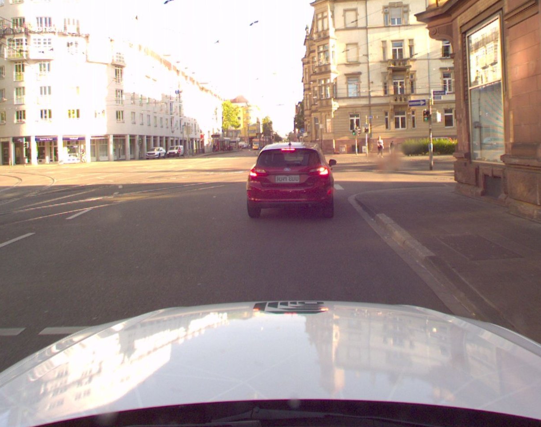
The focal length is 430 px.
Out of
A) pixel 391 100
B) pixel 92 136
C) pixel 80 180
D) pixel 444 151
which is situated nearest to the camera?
pixel 80 180

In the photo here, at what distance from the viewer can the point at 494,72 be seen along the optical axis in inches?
341

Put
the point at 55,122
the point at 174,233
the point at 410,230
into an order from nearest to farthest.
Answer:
1. the point at 410,230
2. the point at 174,233
3. the point at 55,122

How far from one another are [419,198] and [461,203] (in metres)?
1.08

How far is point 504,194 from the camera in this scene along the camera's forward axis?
8438 mm

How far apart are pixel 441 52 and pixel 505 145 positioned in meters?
42.6

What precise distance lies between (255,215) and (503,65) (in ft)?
18.8

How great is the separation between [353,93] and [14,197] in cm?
3998

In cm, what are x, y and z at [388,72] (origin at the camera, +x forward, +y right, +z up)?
(4587, 1328, 1548)

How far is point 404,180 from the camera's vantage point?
15.6 metres

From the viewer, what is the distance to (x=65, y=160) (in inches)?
2160

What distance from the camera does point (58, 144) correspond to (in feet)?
169

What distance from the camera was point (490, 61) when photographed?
28.3 feet

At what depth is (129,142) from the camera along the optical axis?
57.9m

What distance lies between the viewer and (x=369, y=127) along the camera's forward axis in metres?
38.8

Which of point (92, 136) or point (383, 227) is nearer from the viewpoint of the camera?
point (383, 227)

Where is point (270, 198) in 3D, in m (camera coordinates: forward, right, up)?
(7.85, 0.01, 0.29)

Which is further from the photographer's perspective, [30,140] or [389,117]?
[30,140]

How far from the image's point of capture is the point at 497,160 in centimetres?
883

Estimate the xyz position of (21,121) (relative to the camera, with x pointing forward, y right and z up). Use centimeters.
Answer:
(5701, -3307, 1214)

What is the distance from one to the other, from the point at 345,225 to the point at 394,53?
4971 centimetres

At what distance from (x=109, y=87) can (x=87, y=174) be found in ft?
107
